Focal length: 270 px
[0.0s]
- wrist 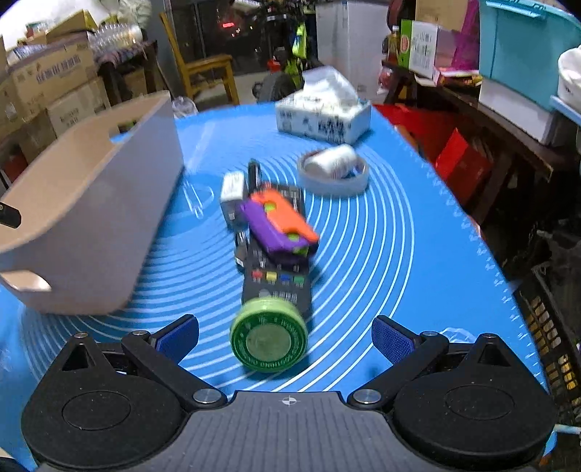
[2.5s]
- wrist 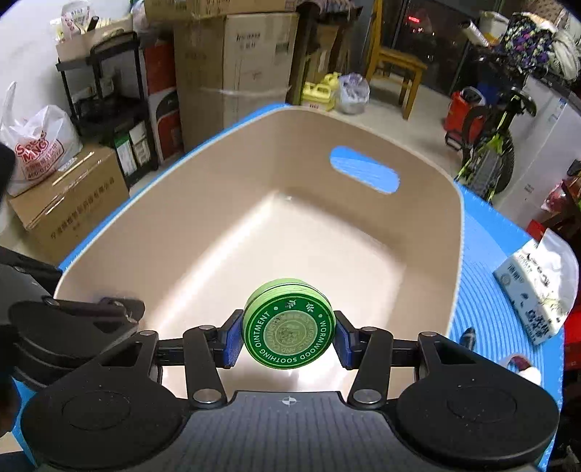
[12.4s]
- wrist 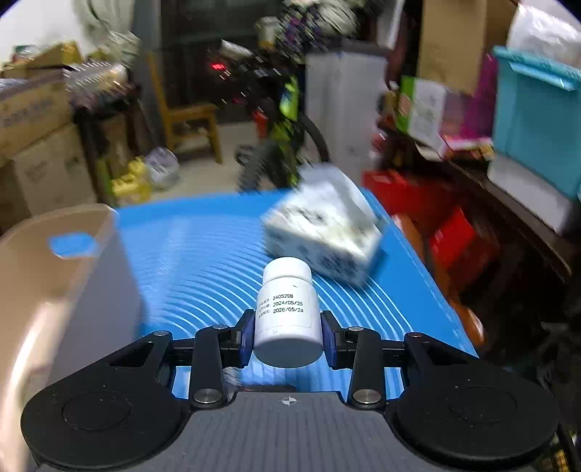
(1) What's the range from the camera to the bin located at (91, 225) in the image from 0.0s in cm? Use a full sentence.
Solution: The estimated depth of the bin located at (91, 225) in the image from 0.0s from the camera is 15.7 cm.
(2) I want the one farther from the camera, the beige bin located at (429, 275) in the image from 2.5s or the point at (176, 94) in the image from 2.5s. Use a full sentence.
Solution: As for the beige bin located at (429, 275) in the image from 2.5s and the point at (176, 94) in the image from 2.5s, the farther away is the point at (176, 94) in the image from 2.5s.
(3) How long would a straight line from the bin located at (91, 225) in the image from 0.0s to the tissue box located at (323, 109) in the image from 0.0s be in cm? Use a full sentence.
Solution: Measured point to point, the bin located at (91, 225) in the image from 0.0s and the tissue box located at (323, 109) in the image from 0.0s are 33.9 cm apart.
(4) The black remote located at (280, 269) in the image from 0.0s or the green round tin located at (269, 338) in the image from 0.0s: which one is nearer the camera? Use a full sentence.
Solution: The nearer to the camera, of the black remote located at (280, 269) in the image from 0.0s and the green round tin located at (269, 338) in the image from 0.0s, is the green round tin.
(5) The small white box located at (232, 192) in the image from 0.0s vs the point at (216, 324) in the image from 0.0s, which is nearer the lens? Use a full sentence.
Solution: Between the small white box located at (232, 192) in the image from 0.0s and the point at (216, 324) in the image from 0.0s, the lens is nearest to the point at (216, 324) in the image from 0.0s.
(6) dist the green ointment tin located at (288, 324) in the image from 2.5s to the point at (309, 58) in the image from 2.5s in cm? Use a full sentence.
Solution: The green ointment tin located at (288, 324) in the image from 2.5s and the point at (309, 58) in the image from 2.5s are 137.4 cm apart.
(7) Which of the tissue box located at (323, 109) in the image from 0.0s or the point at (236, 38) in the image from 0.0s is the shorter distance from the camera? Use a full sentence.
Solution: Out of the tissue box located at (323, 109) in the image from 0.0s and the point at (236, 38) in the image from 0.0s, closest to the camera is the tissue box located at (323, 109) in the image from 0.0s.
